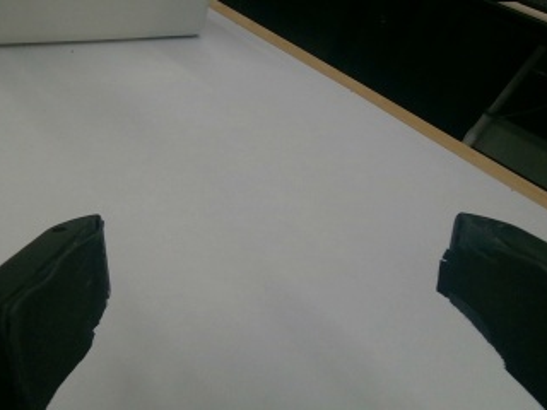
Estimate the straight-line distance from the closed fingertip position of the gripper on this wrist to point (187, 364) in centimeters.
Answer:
8.7

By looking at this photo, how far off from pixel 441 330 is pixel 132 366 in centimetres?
17.1

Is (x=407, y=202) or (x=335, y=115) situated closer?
(x=407, y=202)

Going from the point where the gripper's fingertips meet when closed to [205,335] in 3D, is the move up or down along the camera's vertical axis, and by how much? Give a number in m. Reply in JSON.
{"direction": "down", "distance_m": 0.054}

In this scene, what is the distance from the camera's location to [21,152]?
0.216 metres

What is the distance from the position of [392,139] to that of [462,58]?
1.375m

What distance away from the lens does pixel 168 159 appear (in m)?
0.255

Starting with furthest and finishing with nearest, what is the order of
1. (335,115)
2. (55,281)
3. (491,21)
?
1. (491,21)
2. (335,115)
3. (55,281)

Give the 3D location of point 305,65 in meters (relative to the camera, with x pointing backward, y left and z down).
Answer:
(-0.476, -0.039, -0.177)

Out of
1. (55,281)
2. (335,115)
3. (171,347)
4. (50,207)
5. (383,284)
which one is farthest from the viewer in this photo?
(335,115)

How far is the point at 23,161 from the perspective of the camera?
21.1 centimetres

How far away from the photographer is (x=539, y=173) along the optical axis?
5.043ft

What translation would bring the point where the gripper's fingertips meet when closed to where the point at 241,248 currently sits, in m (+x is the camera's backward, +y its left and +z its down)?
(-0.105, 0.019, 0.019)

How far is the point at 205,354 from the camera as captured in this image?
0.165 m

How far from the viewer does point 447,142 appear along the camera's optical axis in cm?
47.1

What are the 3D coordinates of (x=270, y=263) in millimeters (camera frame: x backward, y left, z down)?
(-216, 2, 34)

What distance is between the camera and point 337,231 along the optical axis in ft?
0.842

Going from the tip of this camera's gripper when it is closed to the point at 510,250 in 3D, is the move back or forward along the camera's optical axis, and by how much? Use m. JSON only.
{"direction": "back", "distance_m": 0.036}

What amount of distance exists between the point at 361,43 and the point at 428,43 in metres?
0.300

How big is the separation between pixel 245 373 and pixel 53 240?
11.8cm

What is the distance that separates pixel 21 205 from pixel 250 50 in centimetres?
34.5

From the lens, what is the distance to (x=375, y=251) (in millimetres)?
253

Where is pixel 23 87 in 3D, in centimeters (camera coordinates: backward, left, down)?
(-26.3, 18.8, -8.8)

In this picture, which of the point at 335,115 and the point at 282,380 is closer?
the point at 282,380

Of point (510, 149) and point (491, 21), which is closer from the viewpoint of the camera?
point (491, 21)

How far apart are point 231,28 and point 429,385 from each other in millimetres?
470

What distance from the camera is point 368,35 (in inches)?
57.52
